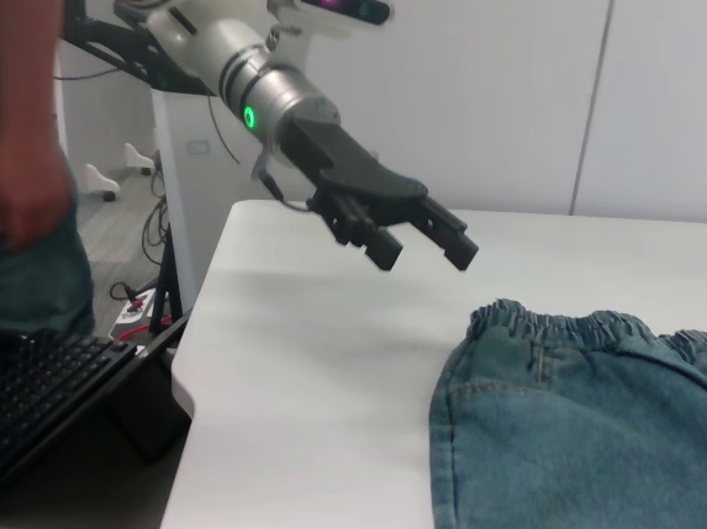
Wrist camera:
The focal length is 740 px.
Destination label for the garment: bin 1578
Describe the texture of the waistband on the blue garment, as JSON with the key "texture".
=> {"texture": "gathered and ruffled"}
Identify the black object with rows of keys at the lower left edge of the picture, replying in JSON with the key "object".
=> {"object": "keyboard"}
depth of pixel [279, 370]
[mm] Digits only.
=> 488
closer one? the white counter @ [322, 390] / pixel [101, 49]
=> white counter @ [322, 390]
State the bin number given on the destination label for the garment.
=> Bin 1578
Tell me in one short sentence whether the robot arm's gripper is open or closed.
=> The gripper is open, with its fingers apart.
